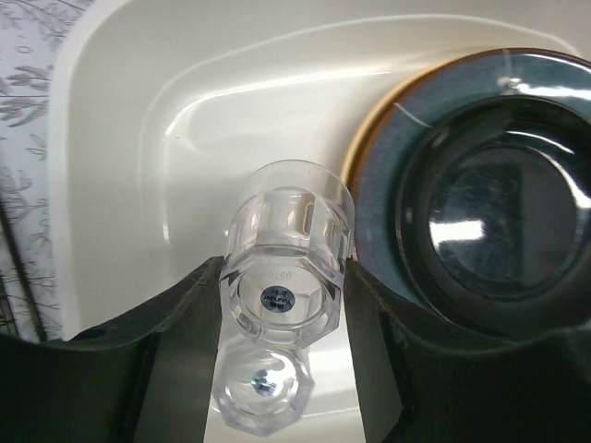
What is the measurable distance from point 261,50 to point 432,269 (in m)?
0.16

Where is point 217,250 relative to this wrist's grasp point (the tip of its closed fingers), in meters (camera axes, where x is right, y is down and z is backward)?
(-0.044, -0.002, -0.082)

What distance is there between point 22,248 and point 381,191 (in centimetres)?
22.2

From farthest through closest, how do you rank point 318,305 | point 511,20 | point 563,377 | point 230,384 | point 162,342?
point 511,20
point 230,384
point 318,305
point 162,342
point 563,377

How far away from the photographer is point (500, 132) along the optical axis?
8.68 inches

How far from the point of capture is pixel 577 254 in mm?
221

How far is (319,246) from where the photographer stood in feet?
0.44

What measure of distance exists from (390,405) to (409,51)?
0.21 meters

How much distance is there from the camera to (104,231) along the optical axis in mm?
175

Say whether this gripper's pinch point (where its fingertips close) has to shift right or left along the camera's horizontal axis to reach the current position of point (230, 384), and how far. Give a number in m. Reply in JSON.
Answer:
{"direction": "left", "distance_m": 0.026}

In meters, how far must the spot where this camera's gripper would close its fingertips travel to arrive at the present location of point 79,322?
0.09

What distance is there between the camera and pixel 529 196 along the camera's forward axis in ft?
0.74

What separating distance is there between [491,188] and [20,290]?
0.30m

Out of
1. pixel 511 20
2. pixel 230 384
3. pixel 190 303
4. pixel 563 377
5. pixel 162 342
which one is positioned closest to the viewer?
pixel 563 377

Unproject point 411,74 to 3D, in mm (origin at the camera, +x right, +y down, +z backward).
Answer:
(80, -98, -235)

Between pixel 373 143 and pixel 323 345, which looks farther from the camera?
pixel 323 345

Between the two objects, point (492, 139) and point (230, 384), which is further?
point (492, 139)

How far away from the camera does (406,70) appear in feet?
0.76

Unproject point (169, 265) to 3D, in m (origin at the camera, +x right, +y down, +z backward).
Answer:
(-0.074, 0.025, -0.226)

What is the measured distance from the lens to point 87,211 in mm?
162

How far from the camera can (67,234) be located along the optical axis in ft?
0.49

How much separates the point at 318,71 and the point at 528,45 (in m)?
0.13

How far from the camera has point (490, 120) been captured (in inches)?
8.58

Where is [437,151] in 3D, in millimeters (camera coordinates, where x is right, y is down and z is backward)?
(90, -44, -218)

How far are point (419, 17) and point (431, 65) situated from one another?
2.8 centimetres

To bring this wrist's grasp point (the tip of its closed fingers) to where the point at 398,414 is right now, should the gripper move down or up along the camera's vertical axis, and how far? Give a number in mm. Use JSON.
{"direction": "down", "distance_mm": 21}

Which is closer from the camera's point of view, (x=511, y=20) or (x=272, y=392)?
(x=272, y=392)
